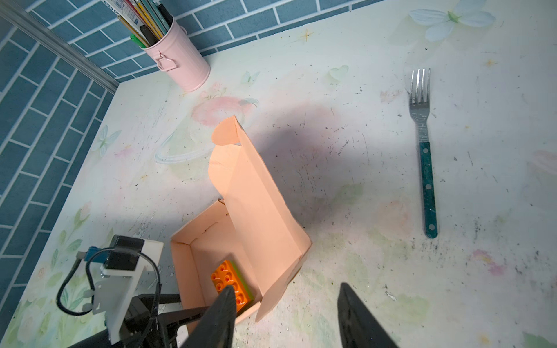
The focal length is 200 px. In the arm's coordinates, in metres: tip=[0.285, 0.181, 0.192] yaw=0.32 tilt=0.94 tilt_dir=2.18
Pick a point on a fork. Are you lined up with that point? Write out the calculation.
Fork: at (418, 104)
Going straight down, the gripper lands at: (335, 281)
Gap right in the image ~ 0.148 m
Gap up in the image ~ 0.223 m
Image right, in the arm's axes = (cos(yaw), sin(yaw)) = (cos(0.32), sin(0.32)) = (0.949, 0.315)
Image up, in the arm's axes = (-sin(yaw), cos(yaw)) = (-0.315, 0.949)
Move = gap right * image right + gap up * image up = 0.148 * (0.949, 0.315) + 0.223 * (-0.315, 0.949) = (0.070, 0.258) m
Goal = tip + move = (0.285, 0.181) + (0.070, 0.258) = (0.355, 0.439) m
Distance to move = sqrt(0.070**2 + 0.258**2) = 0.267 m
Lined up (within 0.02 m)? 0.267 >= 0.02, so no
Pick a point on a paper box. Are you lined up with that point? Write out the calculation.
Paper box: at (219, 235)
Going straight down, the gripper lands at: (335, 281)
Gap right in the image ~ -0.183 m
Gap up in the image ~ 0.067 m
Image right, in the arm's axes = (cos(yaw), sin(yaw)) = (cos(0.32), sin(0.32)) = (0.949, 0.315)
Image up, in the arm's axes = (-sin(yaw), cos(yaw)) = (-0.315, 0.949)
Move = gap right * image right + gap up * image up = -0.183 * (0.949, 0.315) + 0.067 * (-0.315, 0.949) = (-0.195, 0.006) m
Goal = tip + move = (0.285, 0.181) + (-0.195, 0.006) = (0.090, 0.187) m
Distance to move = sqrt((-0.195)**2 + 0.006**2) = 0.195 m
Lined up (within 0.02 m)? 0.195 >= 0.02, so no
